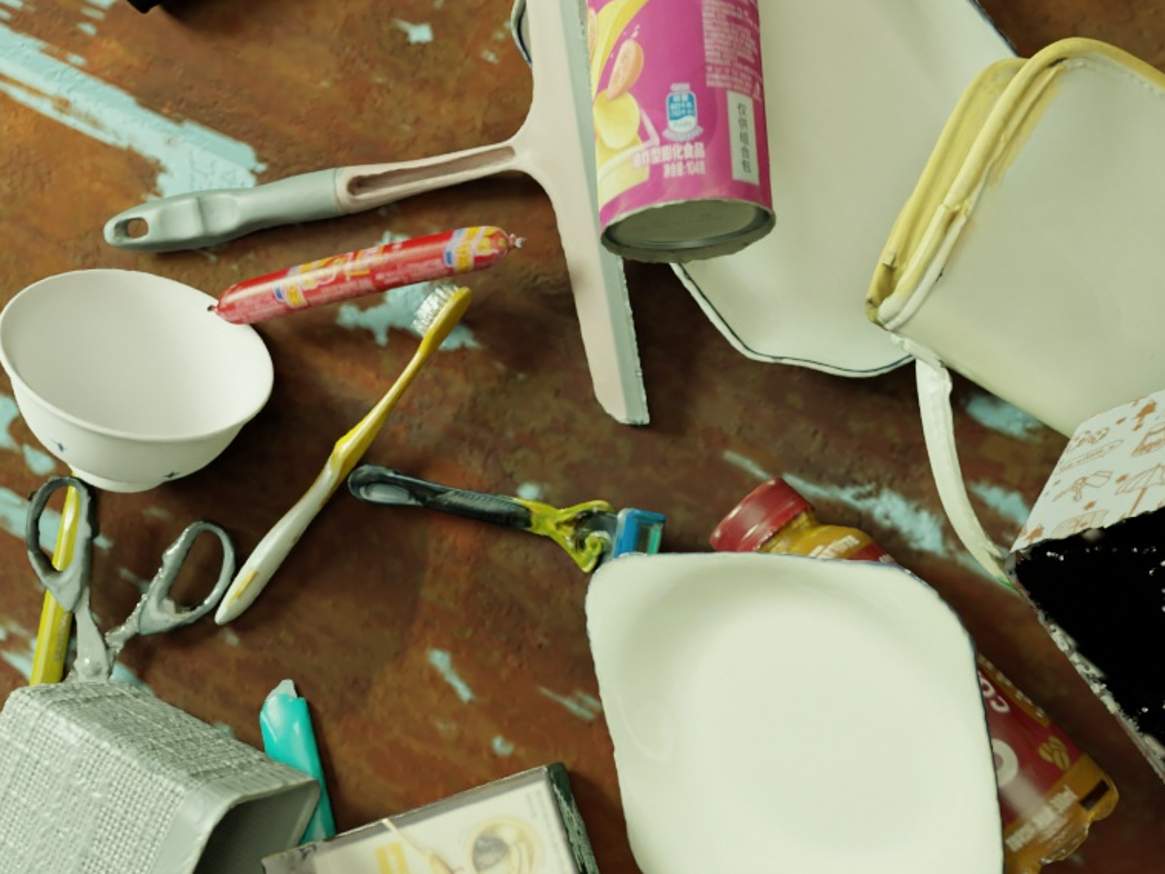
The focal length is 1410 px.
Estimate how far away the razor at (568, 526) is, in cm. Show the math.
Edges: (349, 490), (662, 538)
Real size across the view ≈ 13.8 cm
Apparent size = √((662 − 349)² + (538 − 490)²) = 317 px
Depth = focal length × real size ÷ apparent size = 1410 × 13.8 ÷ 317 = 61.4 cm
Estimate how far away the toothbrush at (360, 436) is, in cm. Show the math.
Edges: (459, 285), (226, 624)
Real size across the view ≈ 18.3 cm
Apparent size = √((459 − 226)² + (624 − 285)²) = 411 px
Depth = focal length × real size ÷ apparent size = 1410 × 18.3 ÷ 411 = 62.8 cm
